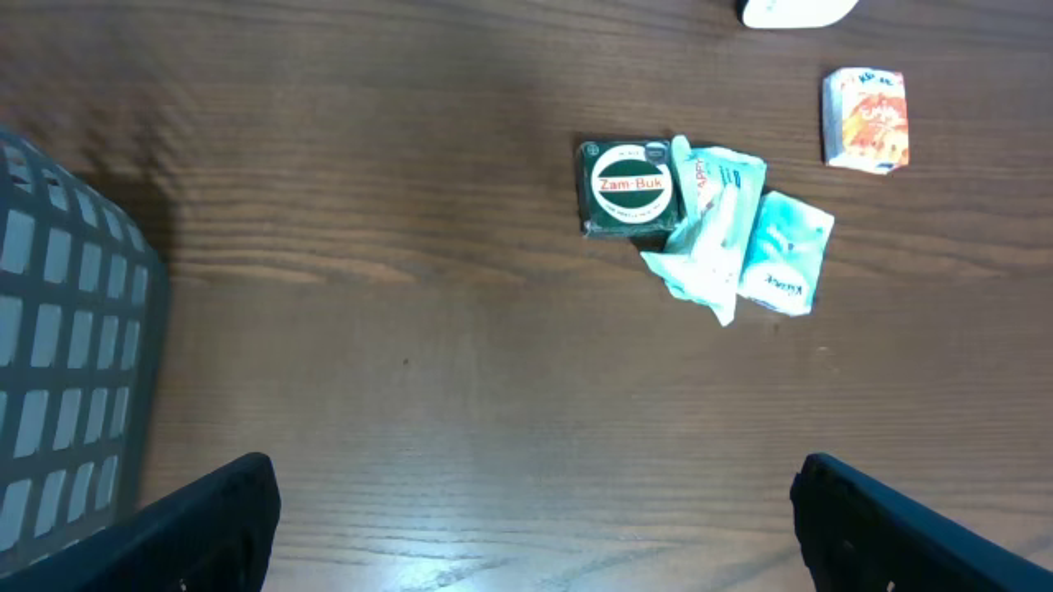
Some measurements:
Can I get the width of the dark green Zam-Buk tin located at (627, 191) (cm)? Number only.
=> 6.5
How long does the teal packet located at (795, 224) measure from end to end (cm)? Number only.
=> 7.9
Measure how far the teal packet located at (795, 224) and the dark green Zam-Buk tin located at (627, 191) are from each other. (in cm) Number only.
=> 11.8
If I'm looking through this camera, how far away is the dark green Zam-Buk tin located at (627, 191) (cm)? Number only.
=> 36.1
